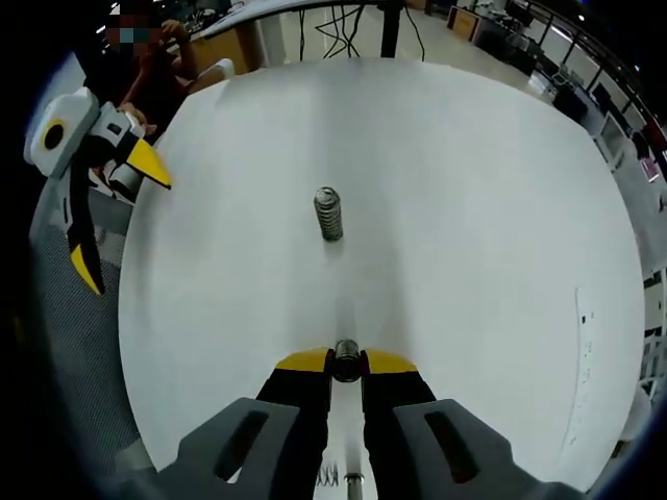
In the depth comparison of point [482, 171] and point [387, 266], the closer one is point [387, 266].
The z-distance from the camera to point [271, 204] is 18.7 cm.
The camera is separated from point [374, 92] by 23.9 cm.
